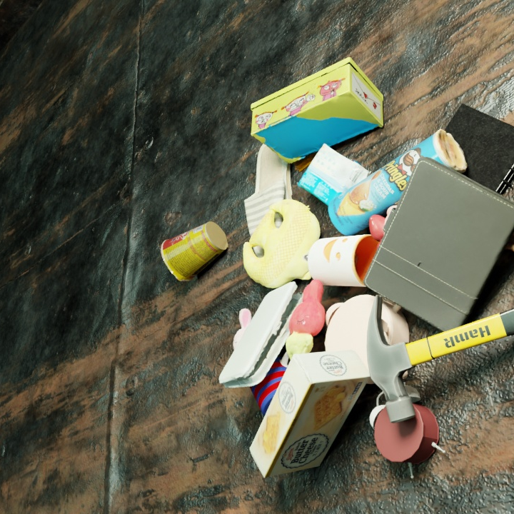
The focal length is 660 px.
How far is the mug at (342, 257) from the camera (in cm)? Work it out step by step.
Edges: (305, 258), (373, 258)
True size ~ 11.1 cm
Size in pixels = 373 - 305 = 68 px
Distance = focal length * true size / size in pixels = 660 * 11.1 / 68 = 107.7 cm
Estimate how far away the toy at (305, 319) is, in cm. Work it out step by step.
Edges: (323, 285), (287, 355)
True size ~ 12.8 cm
Size in pixels = sqrt((323 - 287)**2 + (355 - 285)**2) = 79 px
Distance = focal length * true size / size in pixels = 660 * 12.8 / 79 = 106.9 cm
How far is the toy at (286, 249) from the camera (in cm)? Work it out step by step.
Edges: (281, 200), (281, 286)
True size ~ 15.6 cm
Size in pixels = 286 - 200 = 86 px
Distance = focal length * true size / size in pixels = 660 * 15.6 / 86 = 119.7 cm
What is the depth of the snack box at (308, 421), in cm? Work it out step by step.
Edges: (339, 351), (267, 477)
True size ~ 21.3 cm
Size in pixels = sqrt((339 - 267)**2 + (477 - 351)**2) = 145 px
Distance = focal length * true size / size in pixels = 660 * 21.3 / 145 = 97.0 cm
